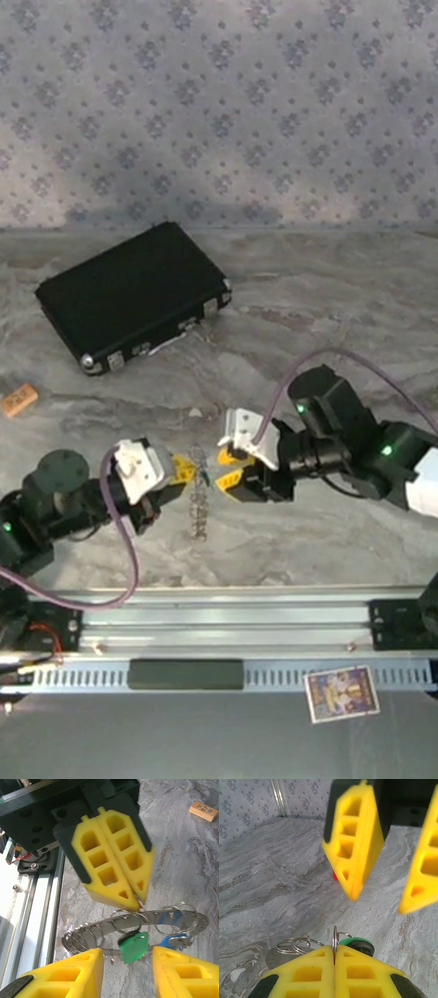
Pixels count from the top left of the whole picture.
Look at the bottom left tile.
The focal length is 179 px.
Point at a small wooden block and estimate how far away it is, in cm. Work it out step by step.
Pixel: (204, 811)
Edges: (191, 805), (215, 816)
Size in the image = sqrt((215 - 191)**2 + (816 - 805)**2) = 26 px
Real size ~ 6.2 cm
Distance from the camera = focal length * real size / size in the image = 179 * 6.2 / 26 = 42.7 cm
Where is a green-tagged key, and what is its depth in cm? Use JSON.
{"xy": [133, 945], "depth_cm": 12.3}
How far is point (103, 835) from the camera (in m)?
0.106
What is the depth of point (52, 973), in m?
0.068
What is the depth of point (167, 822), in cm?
41.0
